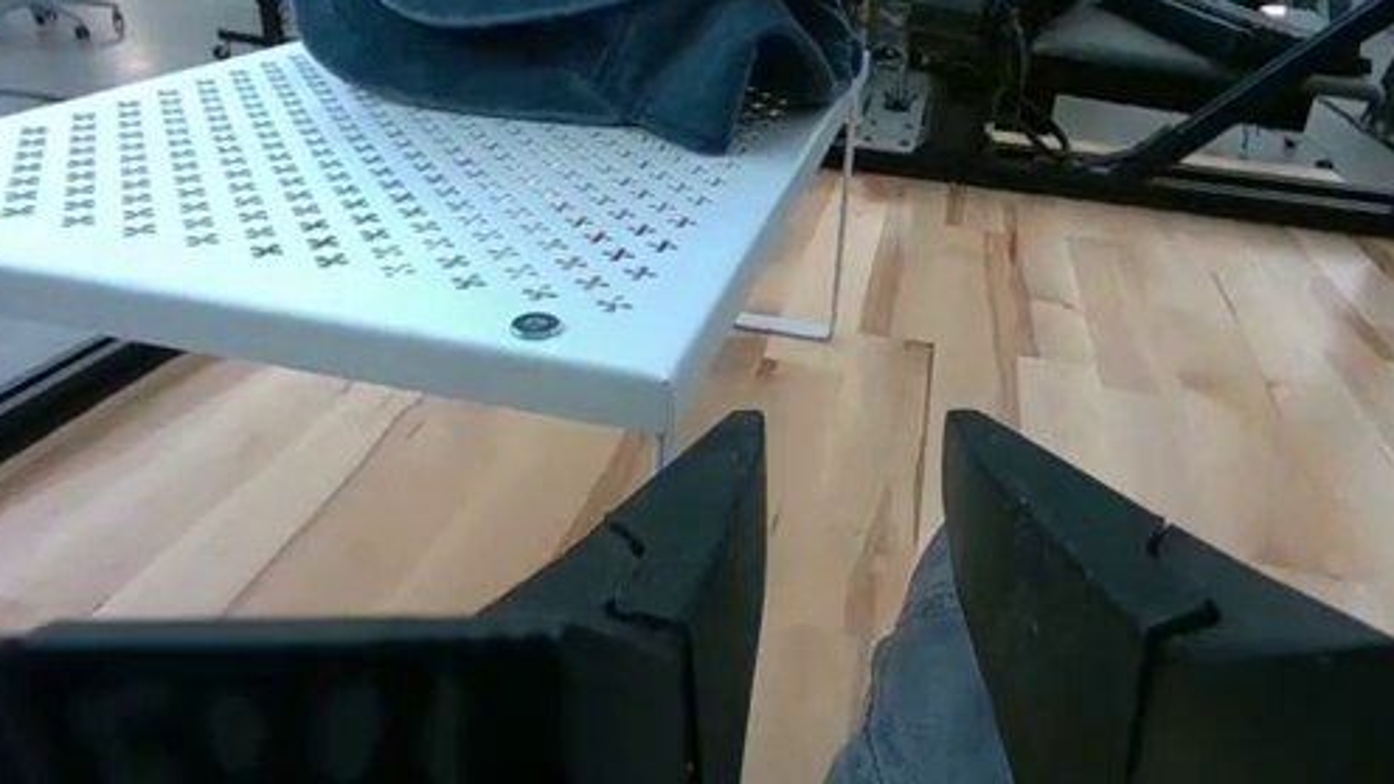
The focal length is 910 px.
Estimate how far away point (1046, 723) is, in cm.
7.6
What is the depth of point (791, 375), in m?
0.407
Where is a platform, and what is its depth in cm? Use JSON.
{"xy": [240, 212], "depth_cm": 20.8}
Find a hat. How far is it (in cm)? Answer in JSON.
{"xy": [650, 63], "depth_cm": 30.4}
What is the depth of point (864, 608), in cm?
29.5
